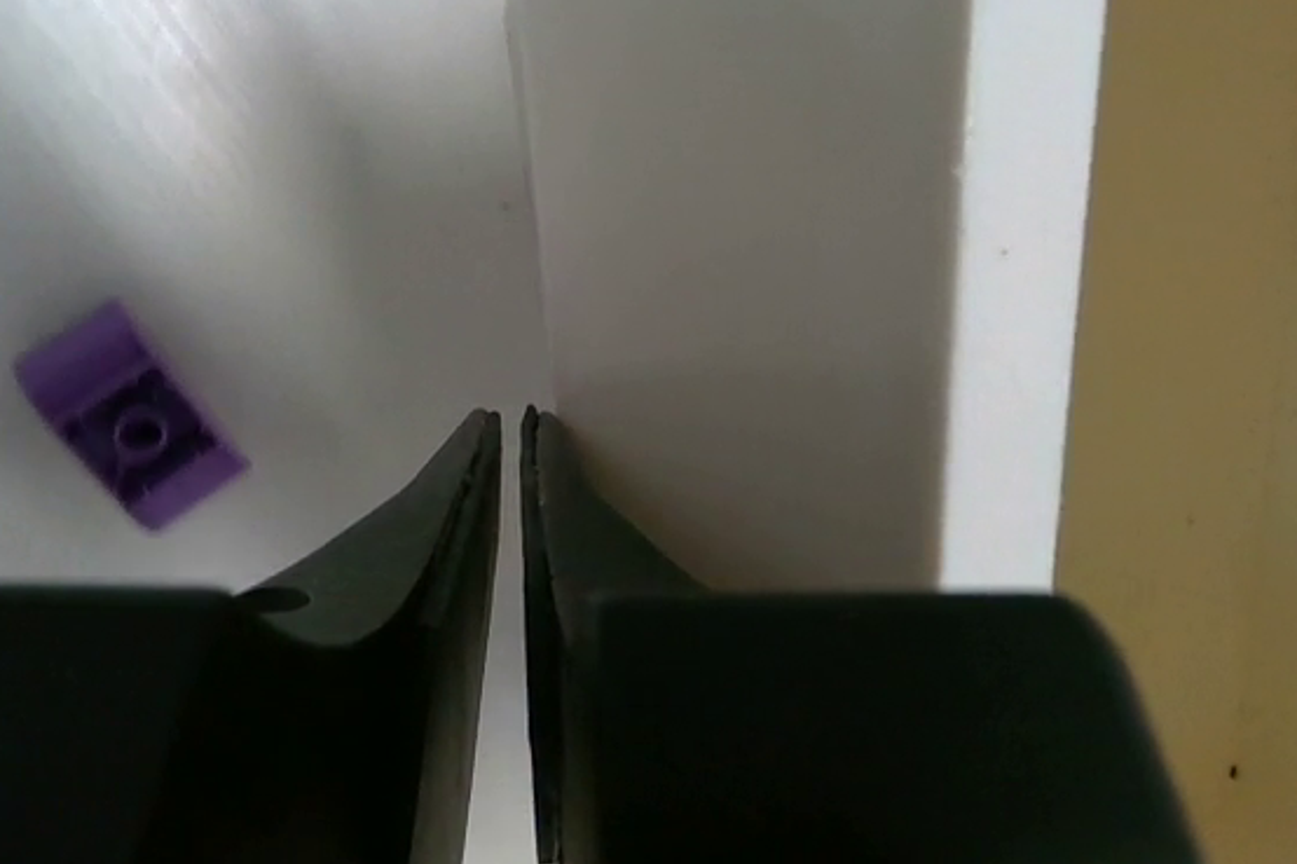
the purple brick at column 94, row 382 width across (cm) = 3.1
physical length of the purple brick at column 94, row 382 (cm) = 5.8
